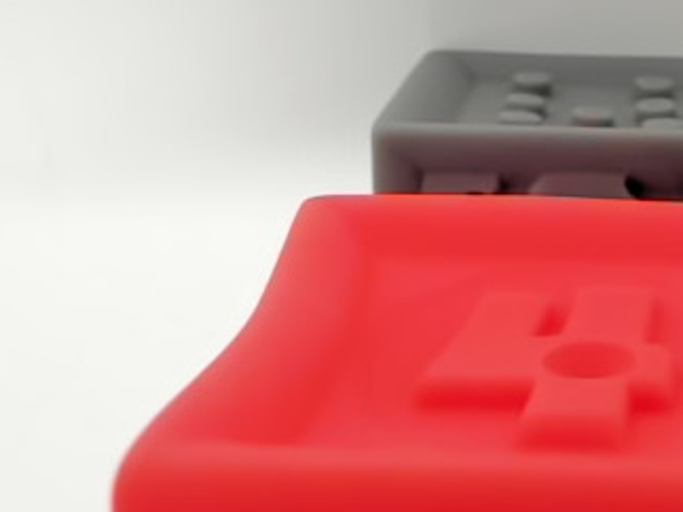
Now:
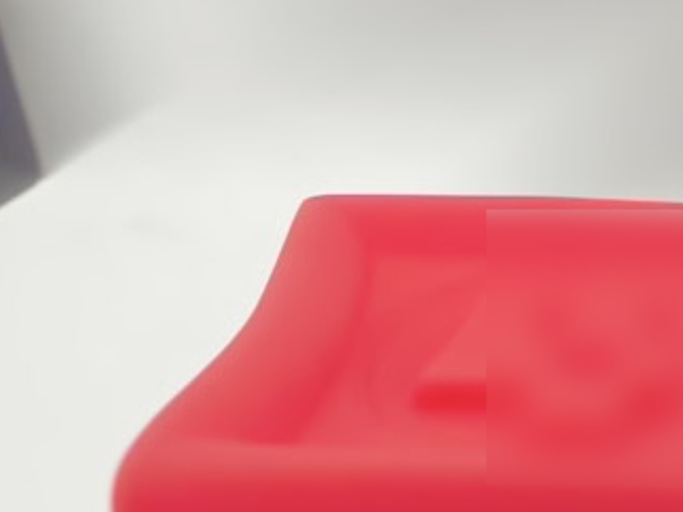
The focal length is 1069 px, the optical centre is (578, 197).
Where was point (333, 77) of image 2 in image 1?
out of view
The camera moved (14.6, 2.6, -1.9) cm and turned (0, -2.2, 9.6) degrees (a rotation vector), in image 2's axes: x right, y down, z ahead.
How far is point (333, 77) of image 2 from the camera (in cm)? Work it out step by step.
Same point in image 1: out of view, so can't triangulate
Depth ≈ 20.9 cm
